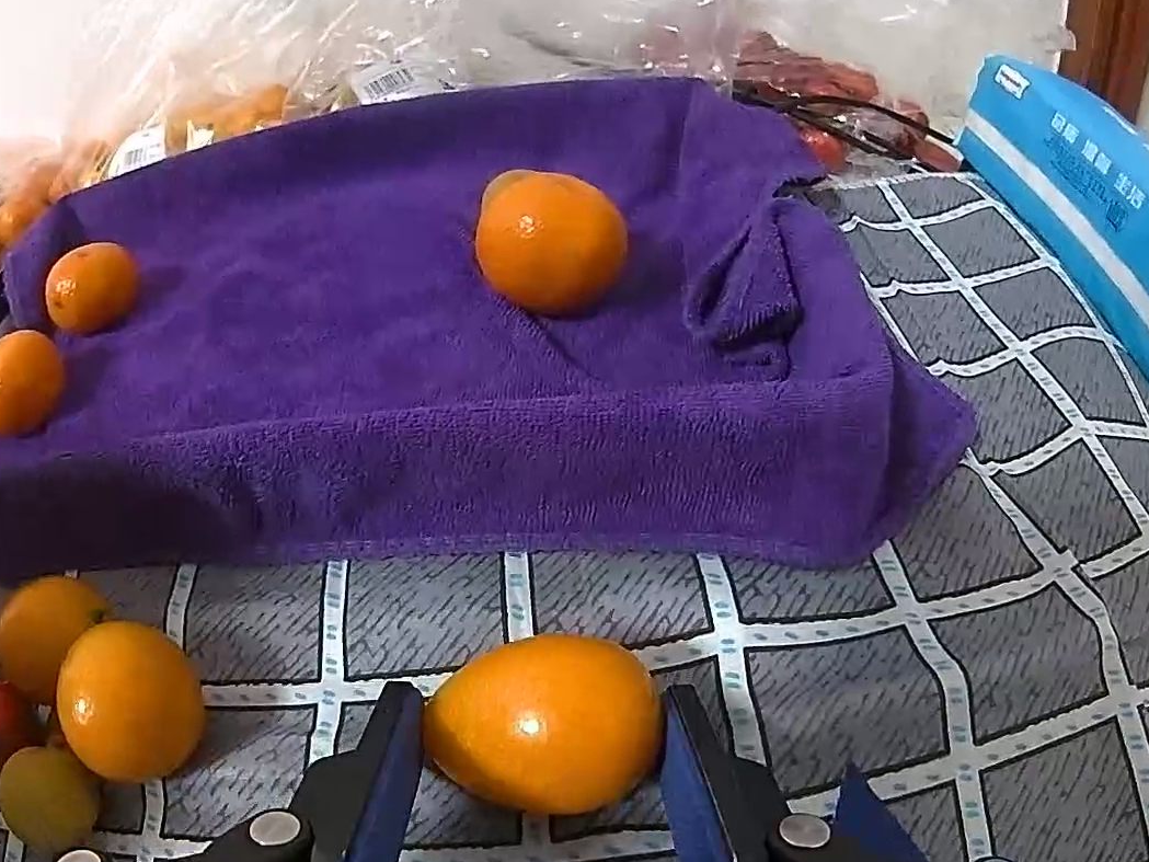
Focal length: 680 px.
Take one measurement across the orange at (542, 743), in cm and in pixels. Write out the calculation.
True size ~ 3.0 cm
Edges: (542, 635), (542, 813)
Size in the image = 813 - 635 = 178 px
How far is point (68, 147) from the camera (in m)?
0.331
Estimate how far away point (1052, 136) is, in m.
0.168
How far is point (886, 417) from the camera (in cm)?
12.4
